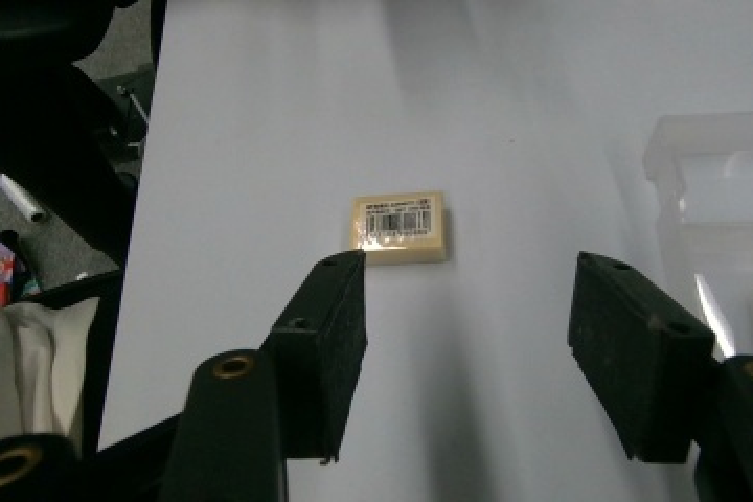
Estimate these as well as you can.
What would a ruler say the barcode label is, lengthwise? Round it.
Answer: 1 inch
